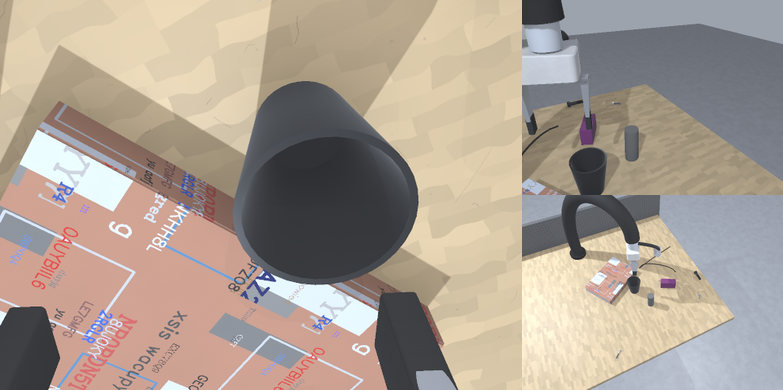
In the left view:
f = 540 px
### What's the distance from my viewpoint to the spot at (263, 12) (inches)?
Approx. 9.2 inches

### Taking depth into account, what's the distance between the spot at (76, 322) and the spot at (224, 105) (inches)?
Approx. 5.4 inches

### What's the camera's distance to the book at pixel (162, 290) (inches)?
Approx. 10.6 inches

### What's the depth of the cup at pixel (320, 189) in this frame (inches)?
Approx. 10.0 inches

### Which of these is closer to the viewer: the spot at (283, 98) or the spot at (76, 322)?
The spot at (283, 98)

### Please report the distance between the lens and the spot at (16, 211). [inches]
Approx. 9.6 inches

### What's the range from the camera to the spot at (105, 170) (inches)?
Approx. 9.2 inches

